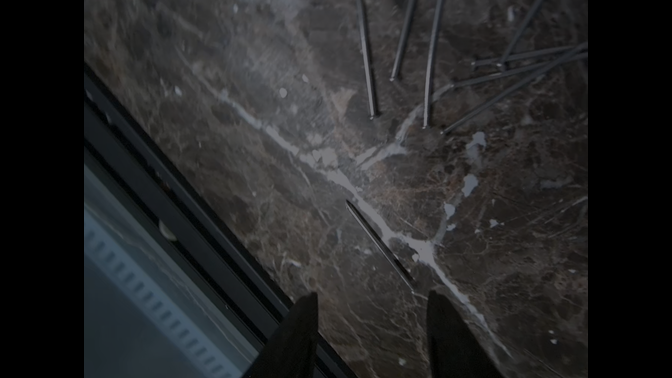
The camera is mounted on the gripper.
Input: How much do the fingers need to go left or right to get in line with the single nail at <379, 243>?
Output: right by 0.6 centimeters
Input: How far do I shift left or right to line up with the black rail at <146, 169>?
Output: left by 16.5 centimeters
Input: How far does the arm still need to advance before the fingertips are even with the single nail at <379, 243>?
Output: 6.7 centimeters
